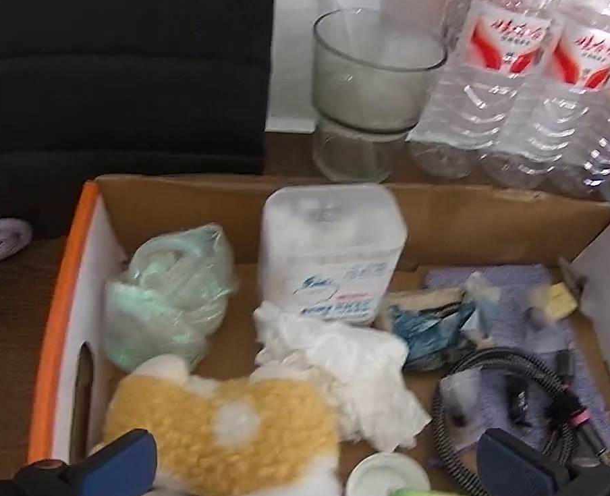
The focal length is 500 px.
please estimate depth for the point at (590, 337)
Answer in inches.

11.7

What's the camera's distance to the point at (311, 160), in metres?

0.371

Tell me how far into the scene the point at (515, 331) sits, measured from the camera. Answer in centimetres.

28.6

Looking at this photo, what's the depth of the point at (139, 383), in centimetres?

19.7

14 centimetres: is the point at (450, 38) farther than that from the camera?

yes

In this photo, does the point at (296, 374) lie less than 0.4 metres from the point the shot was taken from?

yes

